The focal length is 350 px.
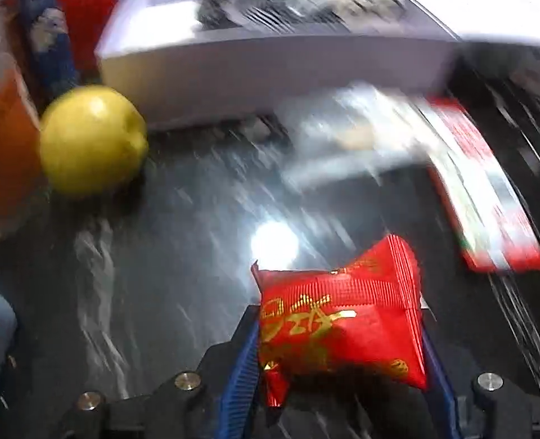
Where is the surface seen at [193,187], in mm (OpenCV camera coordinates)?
(-41, -17, 181)

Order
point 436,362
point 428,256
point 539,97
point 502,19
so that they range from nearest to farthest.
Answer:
point 436,362
point 428,256
point 502,19
point 539,97

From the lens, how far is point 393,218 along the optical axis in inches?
6.72

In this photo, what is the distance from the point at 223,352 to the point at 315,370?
0.094 feet

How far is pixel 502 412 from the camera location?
0.054 metres

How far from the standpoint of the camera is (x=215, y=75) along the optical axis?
182 millimetres

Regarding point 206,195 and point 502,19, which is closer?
point 206,195

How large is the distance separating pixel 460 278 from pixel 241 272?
107mm

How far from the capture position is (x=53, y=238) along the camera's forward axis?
162 millimetres

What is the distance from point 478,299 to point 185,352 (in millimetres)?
139

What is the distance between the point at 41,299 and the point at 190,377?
11.3 cm

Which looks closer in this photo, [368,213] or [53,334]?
[53,334]

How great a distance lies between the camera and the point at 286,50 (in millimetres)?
177

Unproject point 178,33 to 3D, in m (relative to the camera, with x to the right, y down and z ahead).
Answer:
(-0.089, -0.164, 0.271)

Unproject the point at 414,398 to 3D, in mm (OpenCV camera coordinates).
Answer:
(57, 75, 120)

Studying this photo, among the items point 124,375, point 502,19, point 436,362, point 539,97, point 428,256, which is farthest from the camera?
point 539,97

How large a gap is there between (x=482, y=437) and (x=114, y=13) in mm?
334

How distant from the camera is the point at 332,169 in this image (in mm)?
162

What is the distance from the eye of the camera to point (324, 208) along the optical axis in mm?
173

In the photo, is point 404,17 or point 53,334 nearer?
point 53,334

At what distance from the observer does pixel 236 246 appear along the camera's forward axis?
0.161 m

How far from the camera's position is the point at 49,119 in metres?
0.141

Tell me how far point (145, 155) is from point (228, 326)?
11.2 centimetres
